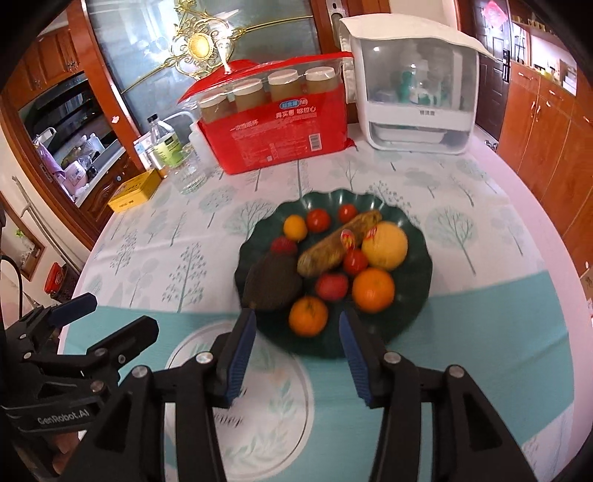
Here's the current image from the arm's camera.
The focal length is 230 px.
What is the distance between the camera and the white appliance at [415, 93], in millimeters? Approximately 299 mm.
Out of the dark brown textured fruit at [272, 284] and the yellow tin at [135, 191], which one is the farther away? The yellow tin.
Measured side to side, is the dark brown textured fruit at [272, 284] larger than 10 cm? No.
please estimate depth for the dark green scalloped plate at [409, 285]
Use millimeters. Approximately 228 mm.
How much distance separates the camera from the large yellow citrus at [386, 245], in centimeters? Approximately 23.1 cm.
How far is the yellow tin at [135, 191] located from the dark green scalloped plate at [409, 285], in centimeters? Approximately 66.1 cm.
